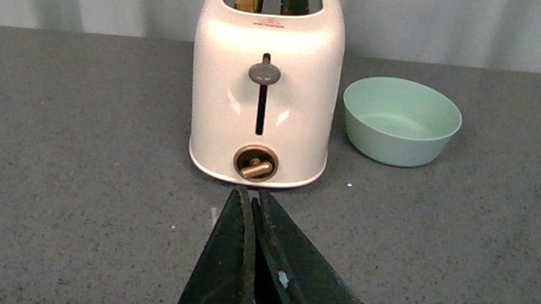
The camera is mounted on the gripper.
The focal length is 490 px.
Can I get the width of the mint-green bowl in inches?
That'd be about 4 in.

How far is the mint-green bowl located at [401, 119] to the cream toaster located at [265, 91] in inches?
Straight line: 10 in.

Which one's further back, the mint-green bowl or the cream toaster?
The mint-green bowl lies farther out.

